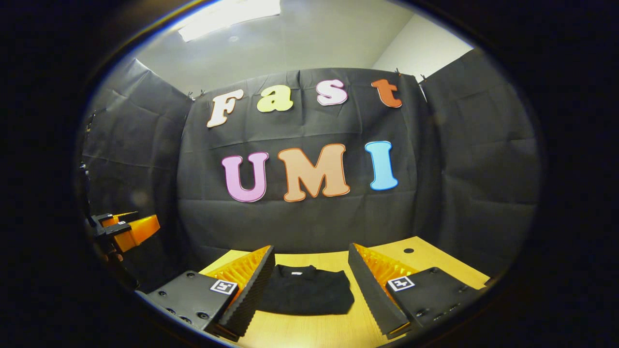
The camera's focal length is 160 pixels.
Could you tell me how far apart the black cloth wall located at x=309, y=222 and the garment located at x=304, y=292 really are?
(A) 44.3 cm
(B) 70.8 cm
A

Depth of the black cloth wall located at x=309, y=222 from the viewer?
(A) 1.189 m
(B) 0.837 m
B

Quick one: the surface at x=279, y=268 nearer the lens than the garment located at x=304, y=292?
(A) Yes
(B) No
B

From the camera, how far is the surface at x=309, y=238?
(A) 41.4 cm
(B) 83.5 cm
B

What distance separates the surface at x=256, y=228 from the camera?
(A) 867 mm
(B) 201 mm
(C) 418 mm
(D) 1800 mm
A

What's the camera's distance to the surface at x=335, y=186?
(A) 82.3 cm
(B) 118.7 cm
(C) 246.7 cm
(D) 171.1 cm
A

